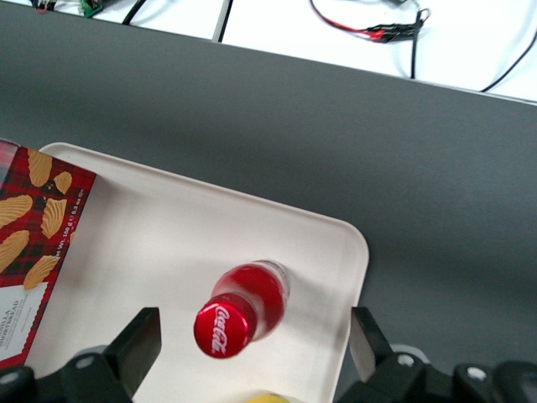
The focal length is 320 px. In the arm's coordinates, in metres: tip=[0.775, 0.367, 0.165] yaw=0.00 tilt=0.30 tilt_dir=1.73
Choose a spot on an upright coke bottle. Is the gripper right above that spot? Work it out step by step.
Upright coke bottle: at (243, 309)
Going straight down, the gripper lands at: (258, 303)
Offset right in the image ≈ -0.007 m
Offset up in the image ≈ 0.000 m
Image right, in the arm's axes = (cos(yaw), sin(yaw)) = (cos(0.00), sin(0.00)) = (1.000, 0.000)
Image up, in the arm's axes = (-sin(yaw), cos(yaw)) = (0.000, 1.000)
Move = offset right · image right + offset up · image up = -0.007 · (1.000, 0.000) + 0.000 · (0.000, 1.000) = (-0.007, 0.000) m
New position = tip + move = (0.775, 0.367) + (-0.007, 0.000) = (0.768, 0.367) m
Distance to move = √((-0.007)² + 0.000²) = 0.007 m
Lined up (within 0.02 m)? 0.007 < 0.02, so yes
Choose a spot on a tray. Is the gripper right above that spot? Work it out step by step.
Tray: at (336, 243)
Going straight down, the gripper lands at: (258, 303)
Offset right in the image ≈ 0.065 m
Offset up in the image ≈ 0.038 m
Image right, in the arm's axes = (cos(yaw), sin(yaw)) = (cos(0.00), sin(0.00)) = (1.000, 0.000)
Image up, in the arm's axes = (-sin(yaw), cos(yaw)) = (0.000, 1.000)
Move = offset right · image right + offset up · image up = 0.065 · (1.000, 0.000) + 0.038 · (0.000, 1.000) = (0.065, 0.038) m
New position = tip + move = (0.775, 0.367) + (0.065, 0.038) = (0.840, 0.405) m
Distance to move = √(0.065² + 0.038²) = 0.075 m
Lined up (within 0.02 m)? 0.075 ≥ 0.02, so no
